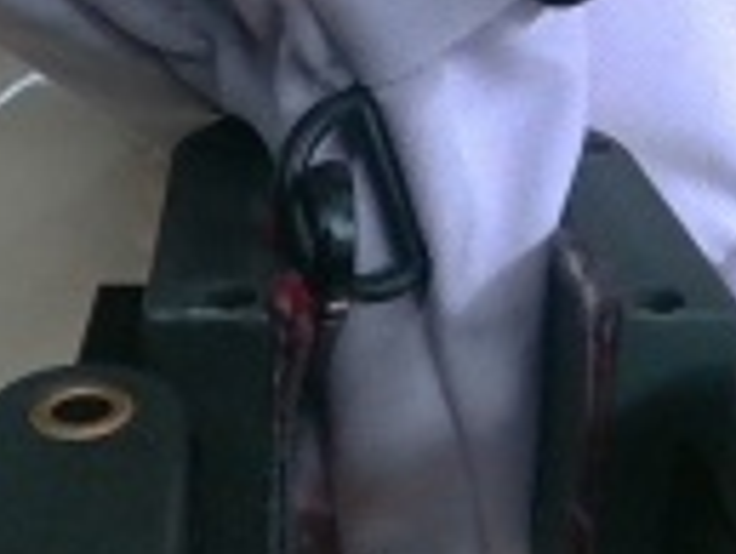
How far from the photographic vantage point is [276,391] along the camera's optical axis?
3.11 inches

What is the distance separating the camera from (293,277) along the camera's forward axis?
84 millimetres

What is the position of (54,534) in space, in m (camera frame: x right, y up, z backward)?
(-0.016, -0.013, -0.062)

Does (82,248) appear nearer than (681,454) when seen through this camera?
No

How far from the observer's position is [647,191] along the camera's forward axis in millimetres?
93

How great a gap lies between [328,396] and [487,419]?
1.1 cm

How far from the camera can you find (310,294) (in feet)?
0.283

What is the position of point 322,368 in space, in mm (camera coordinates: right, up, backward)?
(-3, -6, -90)

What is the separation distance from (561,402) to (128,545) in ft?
0.113

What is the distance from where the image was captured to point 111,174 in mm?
243

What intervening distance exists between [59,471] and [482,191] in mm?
35

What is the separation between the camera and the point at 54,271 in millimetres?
234

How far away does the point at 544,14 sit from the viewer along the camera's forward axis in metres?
0.086

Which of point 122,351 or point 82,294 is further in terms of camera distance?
point 82,294

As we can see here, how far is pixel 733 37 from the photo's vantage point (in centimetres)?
10.2

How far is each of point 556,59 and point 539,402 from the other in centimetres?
2.4

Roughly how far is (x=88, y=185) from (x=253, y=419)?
0.172 metres

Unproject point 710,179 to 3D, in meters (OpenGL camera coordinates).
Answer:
(0.027, 0.008, -0.101)

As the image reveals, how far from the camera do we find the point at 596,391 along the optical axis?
0.079 meters
